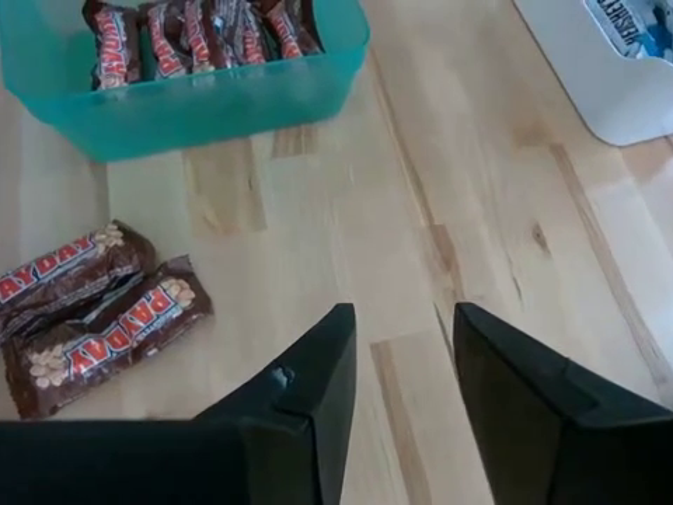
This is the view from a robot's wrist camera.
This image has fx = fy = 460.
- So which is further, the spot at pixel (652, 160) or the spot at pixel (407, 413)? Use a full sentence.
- Depth comparison of the spot at pixel (652, 160) and the spot at pixel (407, 413): the farther is the spot at pixel (652, 160).
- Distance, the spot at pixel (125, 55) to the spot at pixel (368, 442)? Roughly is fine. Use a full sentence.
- The spot at pixel (125, 55) and the spot at pixel (368, 442) sit about 27 centimeters from each other.
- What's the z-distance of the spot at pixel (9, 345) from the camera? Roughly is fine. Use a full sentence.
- Relative to the camera, the spot at pixel (9, 345) sits at a depth of 22 centimeters.
